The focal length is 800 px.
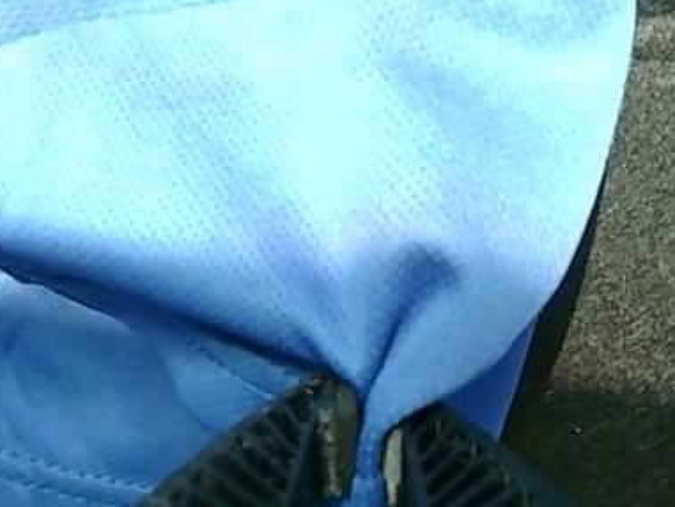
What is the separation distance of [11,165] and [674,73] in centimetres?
13.4

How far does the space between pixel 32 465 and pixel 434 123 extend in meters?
0.10

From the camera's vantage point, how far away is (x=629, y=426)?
0.18 meters

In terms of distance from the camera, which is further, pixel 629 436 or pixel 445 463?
pixel 629 436

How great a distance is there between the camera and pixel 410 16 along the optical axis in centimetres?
14.2

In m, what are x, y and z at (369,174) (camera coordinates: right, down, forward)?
(0.005, -0.013, 0.136)

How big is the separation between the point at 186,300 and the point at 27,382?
4.5 cm

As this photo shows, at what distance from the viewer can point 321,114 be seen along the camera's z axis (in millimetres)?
141

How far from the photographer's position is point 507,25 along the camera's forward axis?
0.14 metres

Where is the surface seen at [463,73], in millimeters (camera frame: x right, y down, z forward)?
(22, -31, 140)

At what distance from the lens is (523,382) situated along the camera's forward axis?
17.9 cm

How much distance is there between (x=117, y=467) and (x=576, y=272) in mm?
104

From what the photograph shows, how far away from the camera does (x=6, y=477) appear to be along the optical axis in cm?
16.4

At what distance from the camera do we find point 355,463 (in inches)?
5.12

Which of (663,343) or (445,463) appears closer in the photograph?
(445,463)

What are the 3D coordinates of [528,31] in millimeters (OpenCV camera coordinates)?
(34, -39, 141)

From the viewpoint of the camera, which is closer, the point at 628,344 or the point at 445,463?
the point at 445,463

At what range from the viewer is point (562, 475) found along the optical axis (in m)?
0.18

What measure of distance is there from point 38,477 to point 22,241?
4.9 cm

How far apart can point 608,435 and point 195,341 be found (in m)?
0.10

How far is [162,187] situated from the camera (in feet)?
0.47
